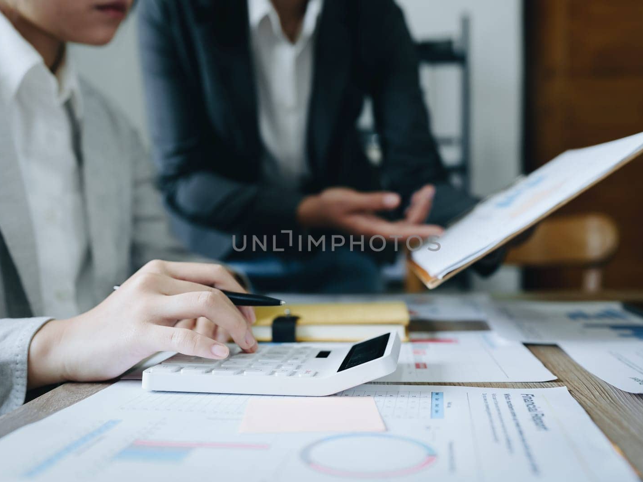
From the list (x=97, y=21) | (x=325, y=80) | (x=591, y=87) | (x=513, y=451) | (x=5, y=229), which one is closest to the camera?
(x=513, y=451)

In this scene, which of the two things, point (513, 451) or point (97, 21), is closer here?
point (513, 451)

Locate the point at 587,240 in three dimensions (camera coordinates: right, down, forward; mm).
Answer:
(620, -2, 1162)

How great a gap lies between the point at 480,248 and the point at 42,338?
0.39m

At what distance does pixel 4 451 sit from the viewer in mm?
282

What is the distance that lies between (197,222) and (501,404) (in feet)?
2.30

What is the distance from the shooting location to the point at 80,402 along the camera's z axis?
37cm

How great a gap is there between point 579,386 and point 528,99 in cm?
158

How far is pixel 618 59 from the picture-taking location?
167cm

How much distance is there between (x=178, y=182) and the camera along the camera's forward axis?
3.00 ft

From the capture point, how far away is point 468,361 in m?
0.46

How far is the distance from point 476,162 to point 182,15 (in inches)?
47.1

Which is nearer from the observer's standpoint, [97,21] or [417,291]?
[97,21]

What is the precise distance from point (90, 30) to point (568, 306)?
29.2 inches

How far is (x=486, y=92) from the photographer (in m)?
1.73

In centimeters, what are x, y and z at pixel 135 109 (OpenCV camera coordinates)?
(-58, -41, 160)

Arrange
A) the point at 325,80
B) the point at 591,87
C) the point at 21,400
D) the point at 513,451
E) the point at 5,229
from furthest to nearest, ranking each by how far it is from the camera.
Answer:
the point at 591,87
the point at 325,80
the point at 5,229
the point at 21,400
the point at 513,451

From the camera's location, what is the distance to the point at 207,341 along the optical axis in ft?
1.29

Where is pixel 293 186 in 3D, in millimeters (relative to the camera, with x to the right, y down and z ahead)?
(-55, -108, 1004)

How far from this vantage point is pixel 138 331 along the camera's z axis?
0.39 m

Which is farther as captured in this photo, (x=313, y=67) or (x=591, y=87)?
(x=591, y=87)

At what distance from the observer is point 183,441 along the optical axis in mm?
297

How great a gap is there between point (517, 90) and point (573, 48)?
0.22 metres
